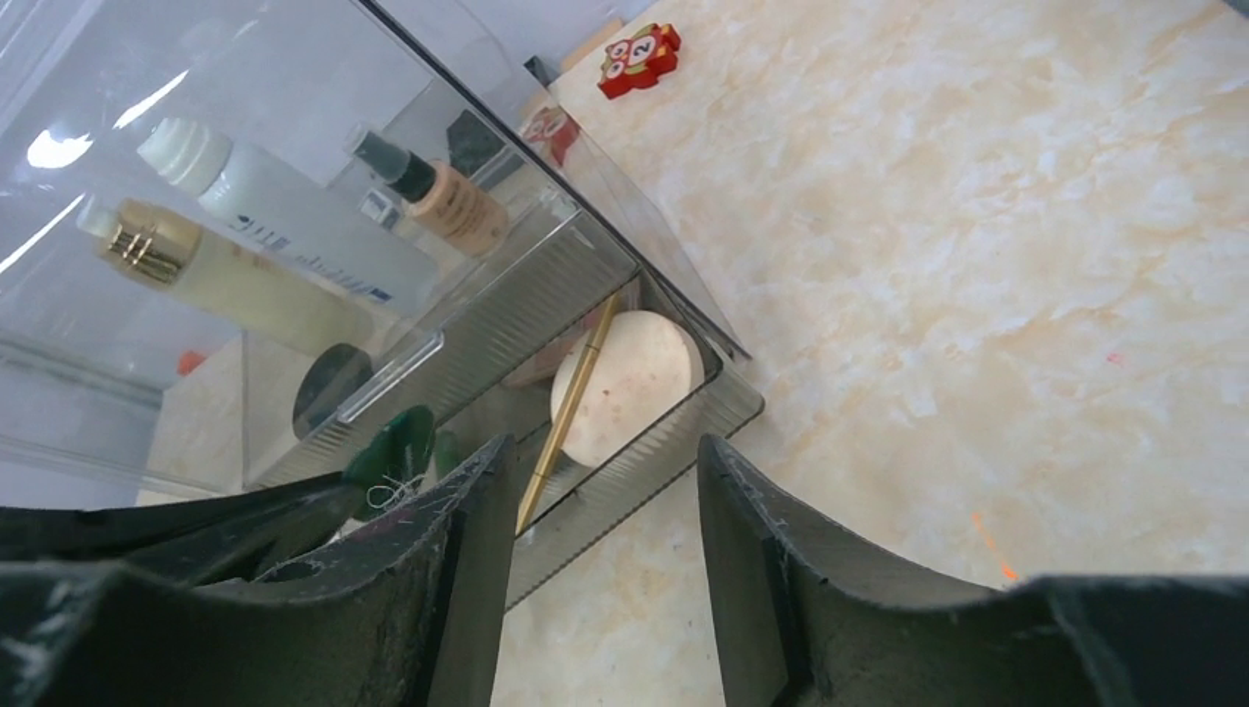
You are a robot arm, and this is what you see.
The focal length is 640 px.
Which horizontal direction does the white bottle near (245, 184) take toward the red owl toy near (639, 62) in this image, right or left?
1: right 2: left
1

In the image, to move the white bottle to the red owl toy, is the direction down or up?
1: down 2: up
2

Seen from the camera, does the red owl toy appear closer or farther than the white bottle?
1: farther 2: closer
1

